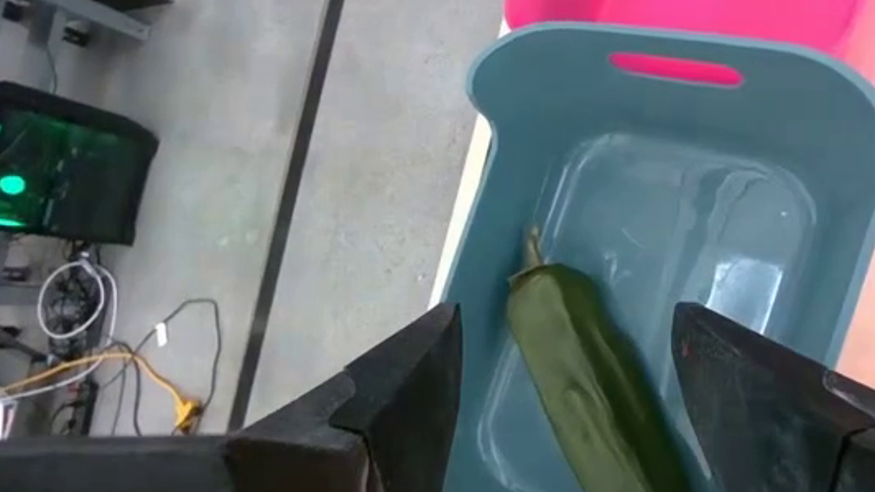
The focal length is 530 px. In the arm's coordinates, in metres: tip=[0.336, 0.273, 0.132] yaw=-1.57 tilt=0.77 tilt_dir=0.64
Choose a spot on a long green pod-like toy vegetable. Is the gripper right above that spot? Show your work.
Long green pod-like toy vegetable: at (587, 380)
Spot straight below the gripper: (702, 350)
Offset right in the image ≈ -0.038 m
Offset up in the image ≈ -0.012 m
Image right, in the arm's axes = (cos(yaw), sin(yaw)) = (cos(-1.57), sin(-1.57)) = (0.001, -1.000)
Image up, in the arm's axes = (-sin(yaw), cos(yaw)) = (1.000, 0.001)
Move = offset right · image right + offset up · image up = -0.038 · (0.001, -1.000) + (-0.012) · (1.000, 0.001) = (-0.012, 0.038) m
New position = tip + move = (0.336, 0.273) + (-0.012, 0.038) = (0.324, 0.311) m
Distance to move = √((-0.012)² + 0.038²) = 0.040 m
Lined up (within 0.02 m)? 0.040 ≥ 0.02, so no
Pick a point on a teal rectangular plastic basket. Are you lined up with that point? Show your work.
Teal rectangular plastic basket: at (842, 183)
Spot straight below the gripper: (702, 350)
Offset right in the image ≈ 0.057 m
Offset up in the image ≈ 0.052 m
Image right, in the arm's axes = (cos(yaw), sin(yaw)) = (cos(-1.57), sin(-1.57)) = (0.001, -1.000)
Image up, in the arm's axes = (-sin(yaw), cos(yaw)) = (1.000, 0.001)
Move = offset right · image right + offset up · image up = 0.057 · (0.001, -1.000) + 0.052 · (1.000, 0.001) = (0.052, -0.057) m
New position = tip + move = (0.336, 0.273) + (0.052, -0.057) = (0.388, 0.216) m
Distance to move = √(0.052² + (-0.057)²) = 0.077 m
Lined up (within 0.02 m)? 0.077 ≥ 0.02, so no
